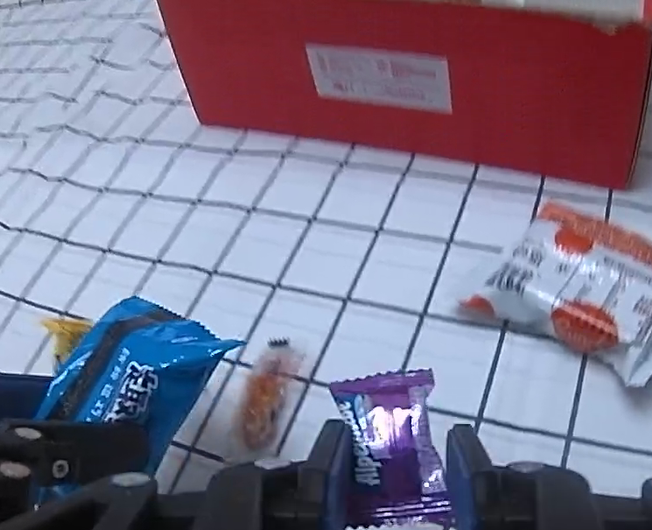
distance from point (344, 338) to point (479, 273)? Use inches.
It comes to 2.7 inches.
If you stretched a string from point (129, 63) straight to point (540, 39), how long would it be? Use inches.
About 14.5 inches, straight-line.
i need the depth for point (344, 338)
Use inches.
The camera is 11.8 inches from point (344, 338).
